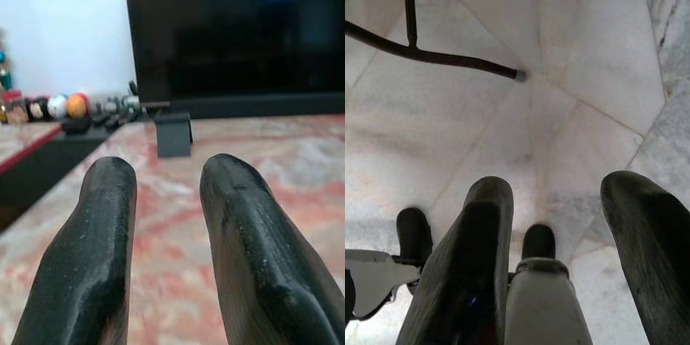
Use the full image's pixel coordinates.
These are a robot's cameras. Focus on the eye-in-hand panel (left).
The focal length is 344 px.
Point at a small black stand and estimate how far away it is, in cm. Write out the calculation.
Position in the image: (173, 134)
Edge pixels: (156, 137), (191, 134)
Size in the image = sqrt((191 - 156)^2 + (137 - 134)^2) = 35 px
Physical size ≈ 6.6 cm
Depth = focal length * physical size / size in the image = 344 * 6.6 / 35 = 64.9 cm
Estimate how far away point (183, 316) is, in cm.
30.7
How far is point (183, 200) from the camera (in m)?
0.499
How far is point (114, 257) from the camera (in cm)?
6.1
